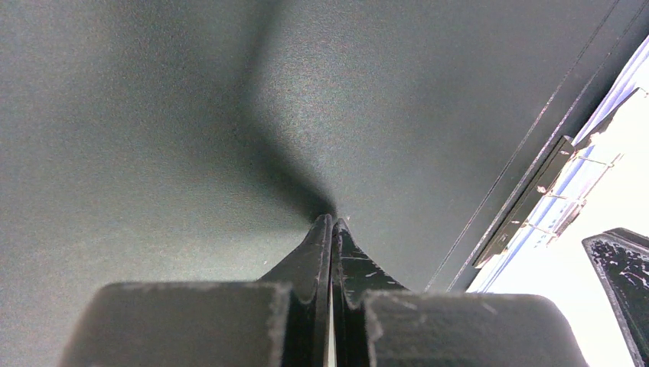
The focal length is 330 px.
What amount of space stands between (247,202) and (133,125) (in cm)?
4.7

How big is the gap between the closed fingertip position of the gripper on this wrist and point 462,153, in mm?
75

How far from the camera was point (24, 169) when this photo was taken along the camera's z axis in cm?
9.2

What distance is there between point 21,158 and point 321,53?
0.303ft

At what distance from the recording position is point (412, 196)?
0.166 meters

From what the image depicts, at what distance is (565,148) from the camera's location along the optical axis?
194 mm

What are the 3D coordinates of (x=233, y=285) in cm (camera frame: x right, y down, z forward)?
(-1.0, 1.1, 3.4)

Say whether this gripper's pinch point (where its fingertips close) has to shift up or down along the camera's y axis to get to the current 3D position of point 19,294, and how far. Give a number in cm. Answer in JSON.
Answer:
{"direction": "down", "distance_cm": 1.8}

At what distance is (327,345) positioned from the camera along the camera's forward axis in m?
0.063

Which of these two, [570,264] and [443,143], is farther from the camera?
[570,264]

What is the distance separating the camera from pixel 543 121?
0.175 m

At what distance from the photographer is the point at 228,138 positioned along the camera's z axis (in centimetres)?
11.2

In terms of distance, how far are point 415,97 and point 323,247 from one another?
72 millimetres

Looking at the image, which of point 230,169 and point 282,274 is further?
point 230,169

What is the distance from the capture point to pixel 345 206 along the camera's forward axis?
0.151 metres

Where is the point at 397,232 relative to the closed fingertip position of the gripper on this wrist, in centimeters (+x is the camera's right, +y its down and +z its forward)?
(3.6, 0.7, 2.7)

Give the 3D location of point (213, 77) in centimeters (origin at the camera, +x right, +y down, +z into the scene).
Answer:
(-3.5, -3.2, 10.0)

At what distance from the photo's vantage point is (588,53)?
16.0cm

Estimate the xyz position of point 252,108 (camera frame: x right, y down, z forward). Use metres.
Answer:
(-0.026, -0.025, 0.110)

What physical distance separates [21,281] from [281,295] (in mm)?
123

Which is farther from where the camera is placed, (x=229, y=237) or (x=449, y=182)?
(x=449, y=182)

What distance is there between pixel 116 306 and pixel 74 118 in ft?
0.270

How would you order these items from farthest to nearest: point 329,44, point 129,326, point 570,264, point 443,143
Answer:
point 570,264 > point 443,143 > point 329,44 > point 129,326

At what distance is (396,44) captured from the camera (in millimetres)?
118

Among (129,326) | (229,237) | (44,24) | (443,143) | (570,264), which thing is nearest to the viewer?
(129,326)

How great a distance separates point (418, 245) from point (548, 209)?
10.5cm

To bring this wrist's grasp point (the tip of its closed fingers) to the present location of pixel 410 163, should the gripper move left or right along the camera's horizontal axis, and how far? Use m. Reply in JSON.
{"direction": "right", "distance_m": 0.037}
